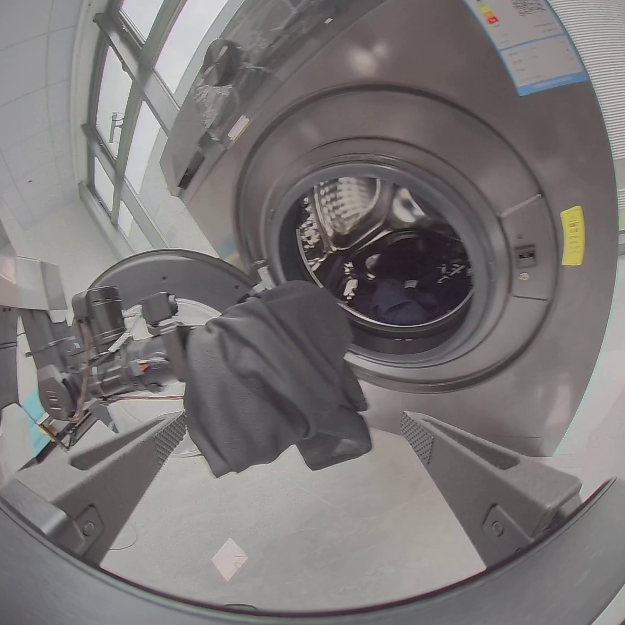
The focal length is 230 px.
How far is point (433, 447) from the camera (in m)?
0.069
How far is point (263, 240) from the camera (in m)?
0.384
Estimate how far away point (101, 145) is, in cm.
200.8
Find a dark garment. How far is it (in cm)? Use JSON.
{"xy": [271, 382], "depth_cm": 18.1}
